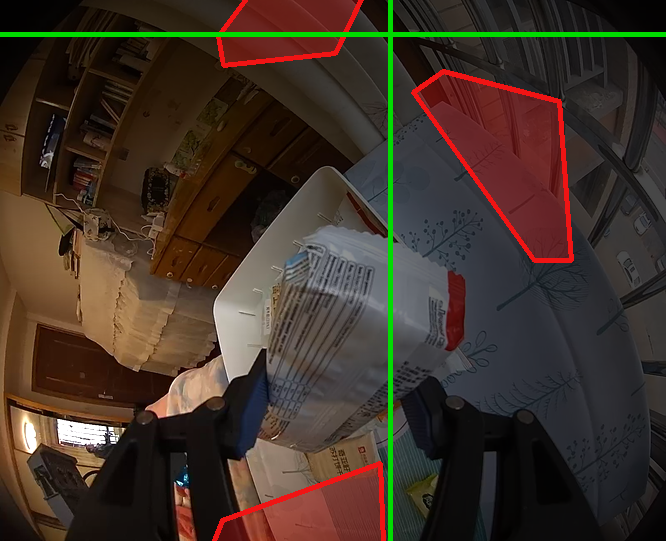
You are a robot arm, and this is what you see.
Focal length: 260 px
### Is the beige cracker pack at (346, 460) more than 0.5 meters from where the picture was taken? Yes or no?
No

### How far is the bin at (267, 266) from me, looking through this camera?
0.418 meters

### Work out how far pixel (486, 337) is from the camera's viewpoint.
0.232 meters

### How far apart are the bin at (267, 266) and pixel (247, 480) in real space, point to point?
0.649 meters

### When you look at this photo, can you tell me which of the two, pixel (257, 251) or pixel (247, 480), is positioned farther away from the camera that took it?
Pixel (247, 480)

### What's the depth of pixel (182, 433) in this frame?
0.062 meters

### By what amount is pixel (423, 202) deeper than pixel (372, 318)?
0.240 meters

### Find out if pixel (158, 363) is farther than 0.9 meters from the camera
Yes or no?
Yes

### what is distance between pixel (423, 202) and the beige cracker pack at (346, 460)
0.360 meters

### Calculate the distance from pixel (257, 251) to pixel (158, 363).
2.229 meters

